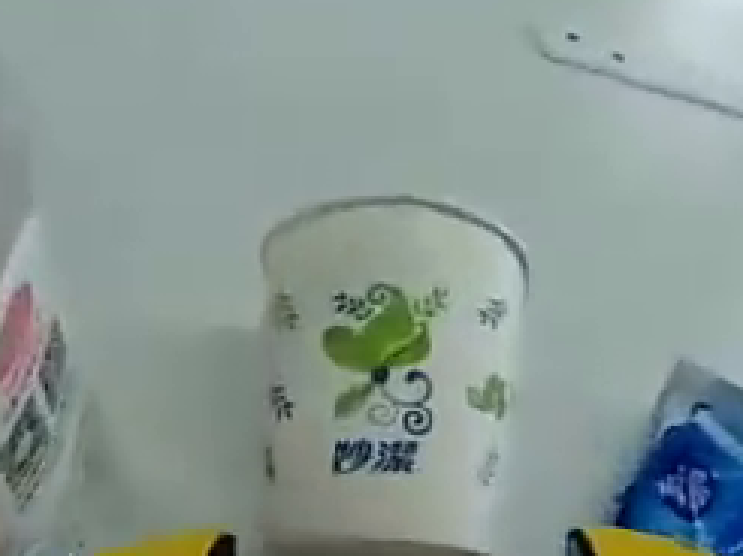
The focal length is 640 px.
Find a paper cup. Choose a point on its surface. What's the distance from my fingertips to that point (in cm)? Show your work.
Where the fingertips would meet: pixel (389, 505), depth ≈ 12.4 cm
Paper cup: pixel (388, 385), depth ≈ 12.6 cm
Forward = object depth − fingertip depth = 12.6 − 12.4 = 0.2 cm
Right of the fingertips ≈ 0.0 cm
Down from the fingertips ≈ -2.5 cm
Distance = √(forward² + right² + down²) = √(0.2² + 0.0² + (-2.5)²) = 2.5 cm
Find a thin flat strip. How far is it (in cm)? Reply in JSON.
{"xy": [687, 89], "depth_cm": 40.2}
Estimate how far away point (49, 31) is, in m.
0.276
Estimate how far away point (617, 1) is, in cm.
49.2
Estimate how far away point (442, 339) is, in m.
0.134
